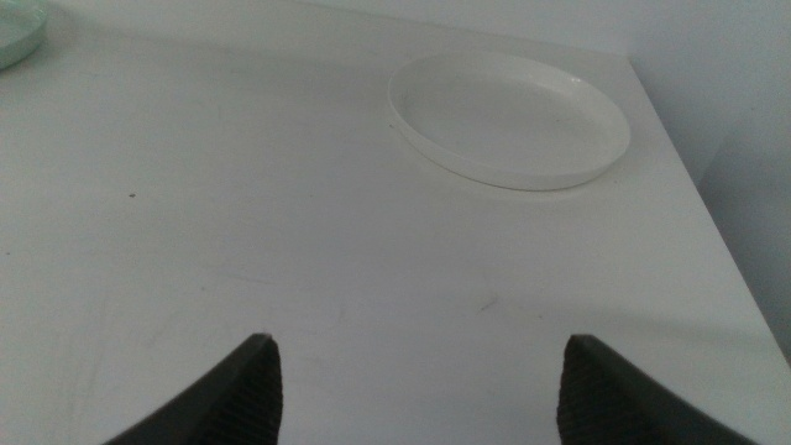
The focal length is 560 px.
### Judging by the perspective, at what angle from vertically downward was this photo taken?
51°

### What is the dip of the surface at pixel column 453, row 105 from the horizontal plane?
1°

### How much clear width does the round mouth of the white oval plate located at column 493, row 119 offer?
18 centimeters

